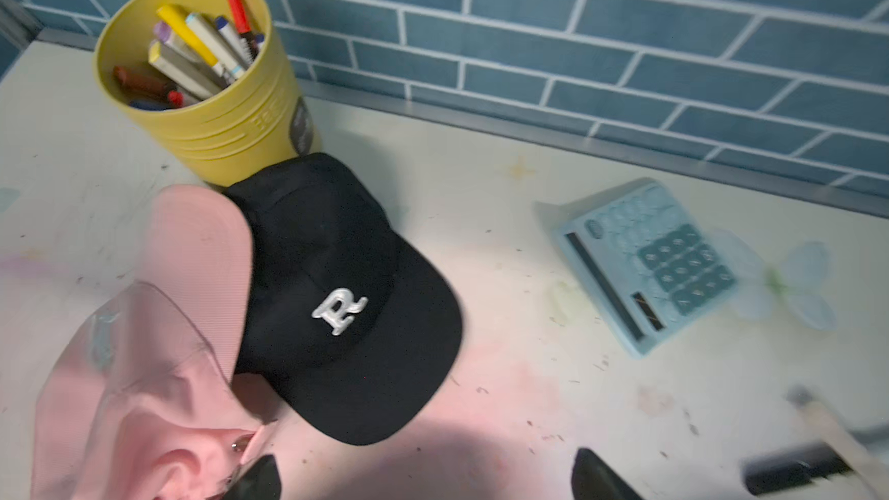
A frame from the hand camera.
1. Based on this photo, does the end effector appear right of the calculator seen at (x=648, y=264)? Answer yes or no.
no
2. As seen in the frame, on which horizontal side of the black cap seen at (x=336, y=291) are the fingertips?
right
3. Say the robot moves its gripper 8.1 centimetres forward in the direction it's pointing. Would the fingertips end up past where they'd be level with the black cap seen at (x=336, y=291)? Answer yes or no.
no
